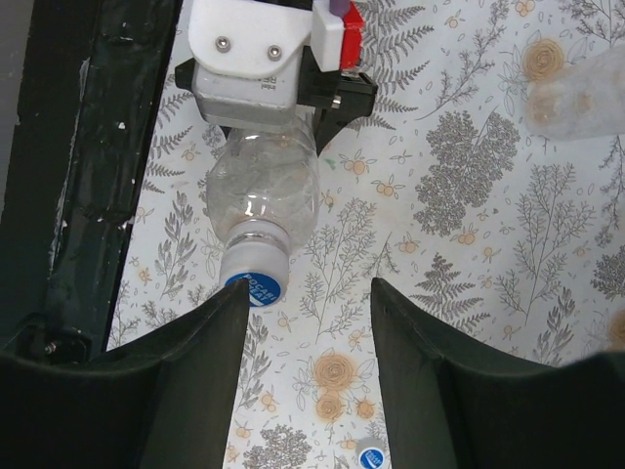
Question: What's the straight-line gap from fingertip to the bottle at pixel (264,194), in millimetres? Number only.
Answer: 59

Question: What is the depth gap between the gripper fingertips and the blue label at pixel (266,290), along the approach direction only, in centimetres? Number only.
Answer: 0.8

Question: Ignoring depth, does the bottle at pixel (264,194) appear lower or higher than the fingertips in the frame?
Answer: higher

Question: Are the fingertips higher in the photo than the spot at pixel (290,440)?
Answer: yes

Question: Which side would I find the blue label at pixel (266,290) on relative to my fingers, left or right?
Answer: left

